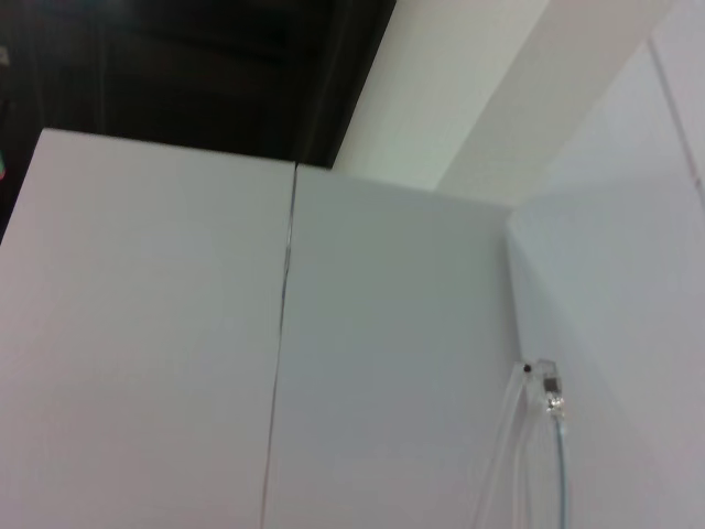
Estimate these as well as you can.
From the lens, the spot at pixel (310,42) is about 345.0 cm away.
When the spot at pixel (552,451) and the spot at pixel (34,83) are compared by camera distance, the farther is the spot at pixel (34,83).
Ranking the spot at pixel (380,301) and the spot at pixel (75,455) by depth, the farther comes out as the spot at pixel (380,301).
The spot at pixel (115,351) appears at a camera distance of 86.5 cm.
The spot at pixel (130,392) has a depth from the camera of 84.4 cm.
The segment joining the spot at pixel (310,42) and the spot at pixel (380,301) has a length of 273.3 cm.
